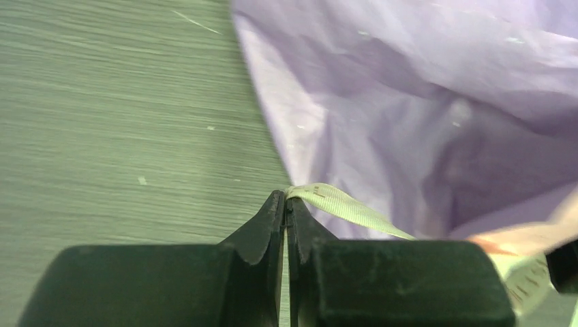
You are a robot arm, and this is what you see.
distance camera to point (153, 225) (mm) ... 236
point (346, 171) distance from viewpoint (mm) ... 231
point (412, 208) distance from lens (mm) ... 233
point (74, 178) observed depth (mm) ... 230
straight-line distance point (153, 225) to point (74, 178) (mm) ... 71
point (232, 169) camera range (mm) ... 231
